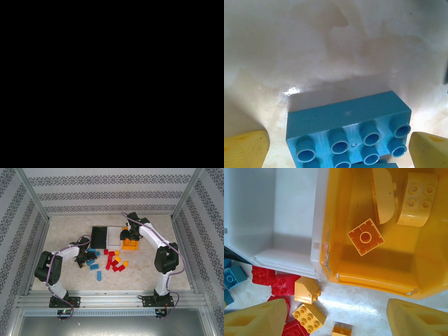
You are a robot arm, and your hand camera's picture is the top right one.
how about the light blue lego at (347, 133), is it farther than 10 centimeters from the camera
No
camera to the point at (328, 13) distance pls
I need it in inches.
Looks like 2.6 inches.
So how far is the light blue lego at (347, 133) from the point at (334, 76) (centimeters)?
They're about 3.0 centimeters apart.
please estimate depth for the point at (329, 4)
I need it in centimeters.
6.5 centimeters from the camera.
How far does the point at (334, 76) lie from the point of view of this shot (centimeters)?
Close to 8.2 centimeters.
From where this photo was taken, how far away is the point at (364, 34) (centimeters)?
Looks like 7.4 centimeters.
